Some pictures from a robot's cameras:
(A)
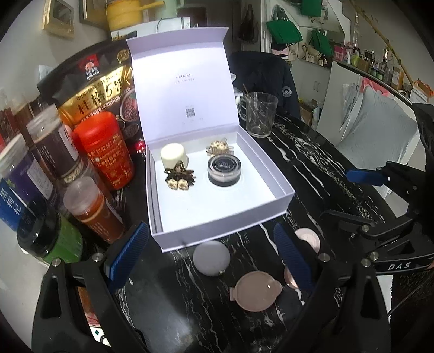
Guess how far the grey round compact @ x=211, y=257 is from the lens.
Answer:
0.197 meters.
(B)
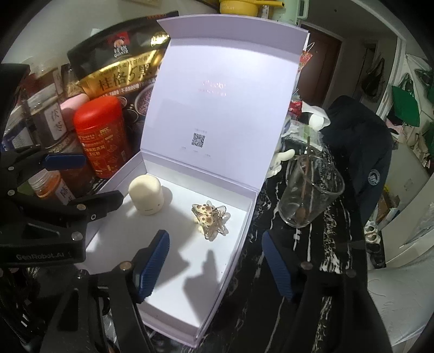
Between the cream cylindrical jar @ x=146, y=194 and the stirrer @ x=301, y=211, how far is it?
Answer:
0.243 meters.
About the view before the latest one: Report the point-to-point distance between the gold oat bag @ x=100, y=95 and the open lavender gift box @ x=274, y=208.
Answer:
0.414 meters.
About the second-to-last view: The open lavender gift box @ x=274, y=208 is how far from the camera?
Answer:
0.252 meters.
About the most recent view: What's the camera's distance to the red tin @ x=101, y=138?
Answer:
0.232 meters.
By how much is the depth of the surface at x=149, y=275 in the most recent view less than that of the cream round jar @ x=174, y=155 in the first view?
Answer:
0.247 meters.
